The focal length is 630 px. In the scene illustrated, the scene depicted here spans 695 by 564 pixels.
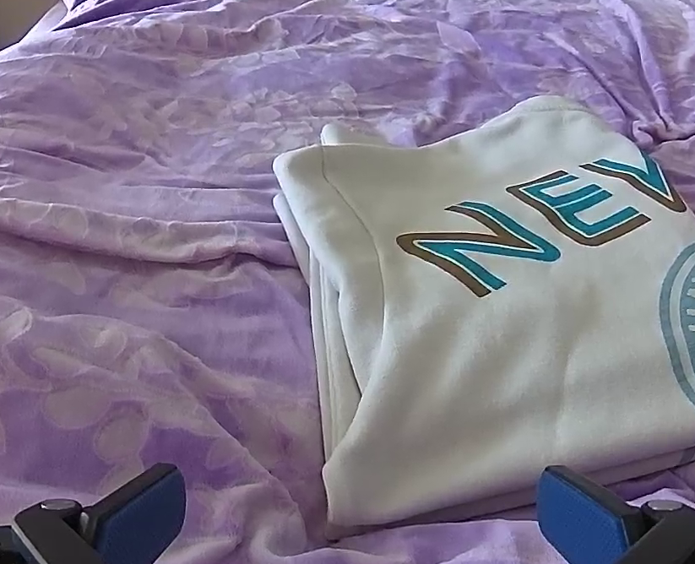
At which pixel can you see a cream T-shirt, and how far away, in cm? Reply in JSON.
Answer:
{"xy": [526, 325], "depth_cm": 28.5}

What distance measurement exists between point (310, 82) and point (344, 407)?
15.27 inches

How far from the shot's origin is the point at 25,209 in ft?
1.15

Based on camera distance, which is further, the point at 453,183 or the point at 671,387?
the point at 453,183

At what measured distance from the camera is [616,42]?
0.66m

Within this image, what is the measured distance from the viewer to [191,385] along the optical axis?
0.906 ft

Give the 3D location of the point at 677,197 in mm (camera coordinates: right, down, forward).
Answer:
(209, -57, 360)

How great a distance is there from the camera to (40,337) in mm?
255

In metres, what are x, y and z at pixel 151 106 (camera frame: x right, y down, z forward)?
(-0.181, -0.163, 0.549)

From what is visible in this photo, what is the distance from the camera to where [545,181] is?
1.309 ft

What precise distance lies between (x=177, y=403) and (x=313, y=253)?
0.12m

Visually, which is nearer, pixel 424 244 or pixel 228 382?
pixel 228 382

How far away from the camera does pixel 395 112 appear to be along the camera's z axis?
21.31 inches

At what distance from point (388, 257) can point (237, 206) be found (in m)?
0.13

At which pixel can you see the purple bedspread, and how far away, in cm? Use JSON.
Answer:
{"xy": [104, 232], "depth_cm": 35.5}

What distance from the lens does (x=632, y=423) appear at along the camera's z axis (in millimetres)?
245

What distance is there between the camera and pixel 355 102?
552mm

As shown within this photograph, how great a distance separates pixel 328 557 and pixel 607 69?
58.7 centimetres

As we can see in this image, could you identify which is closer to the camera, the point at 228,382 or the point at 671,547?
the point at 671,547
